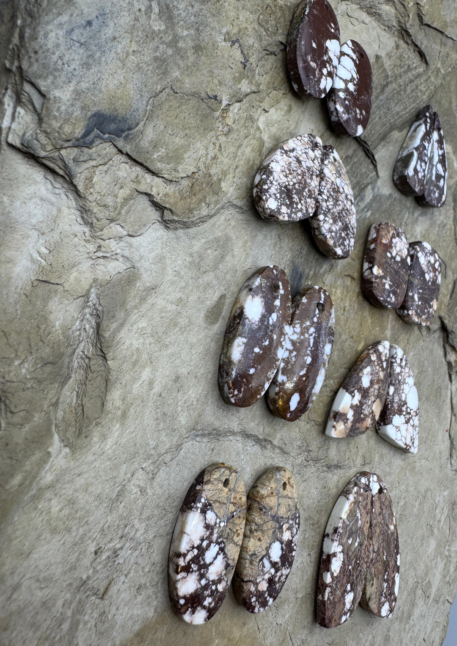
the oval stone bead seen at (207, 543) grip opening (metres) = 0.013
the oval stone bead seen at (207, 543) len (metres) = 0.031
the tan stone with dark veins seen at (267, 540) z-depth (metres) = 0.150
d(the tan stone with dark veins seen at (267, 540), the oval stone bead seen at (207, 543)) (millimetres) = 16
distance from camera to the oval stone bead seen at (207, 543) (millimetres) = 140
